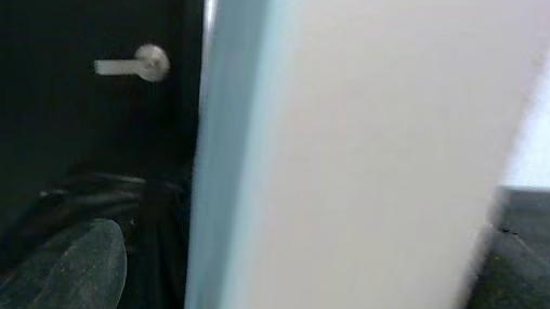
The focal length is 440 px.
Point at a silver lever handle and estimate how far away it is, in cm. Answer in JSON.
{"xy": [151, 63], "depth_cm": 74.6}
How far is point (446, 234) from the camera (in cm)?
6.6
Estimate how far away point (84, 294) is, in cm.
7.6
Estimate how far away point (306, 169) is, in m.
0.06
